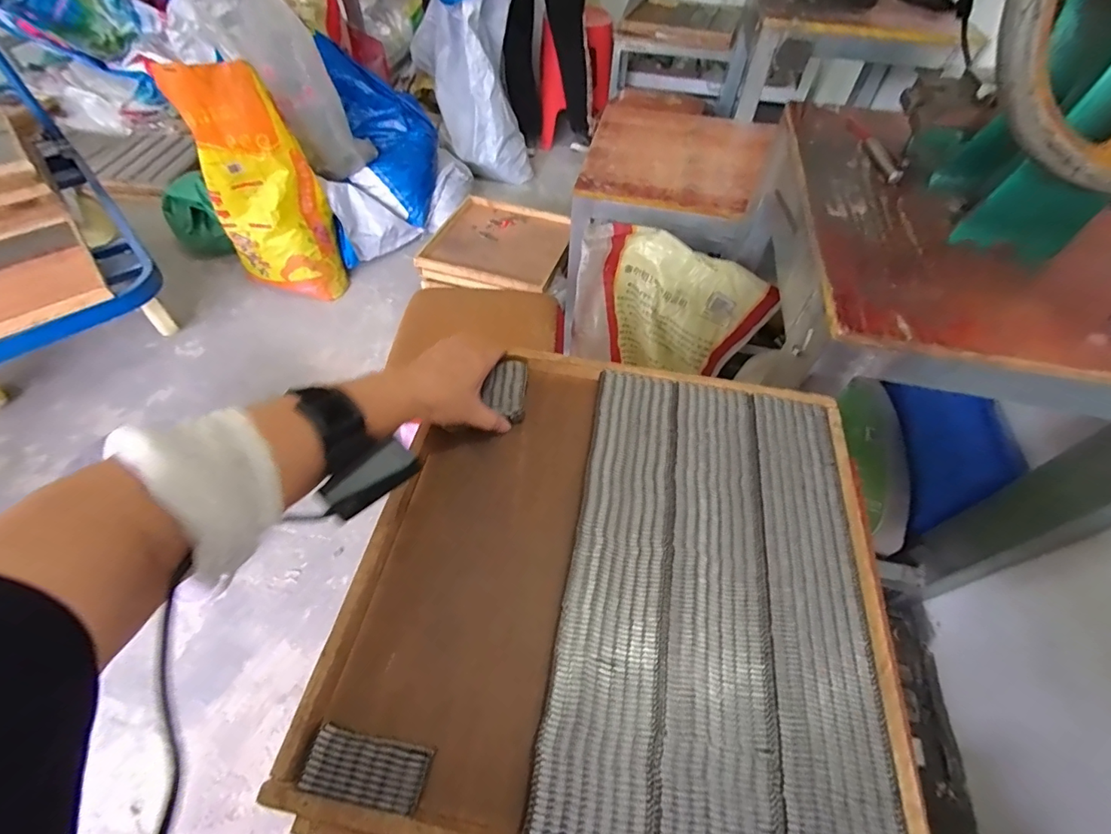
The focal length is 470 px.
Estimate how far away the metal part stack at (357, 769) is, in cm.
31.0
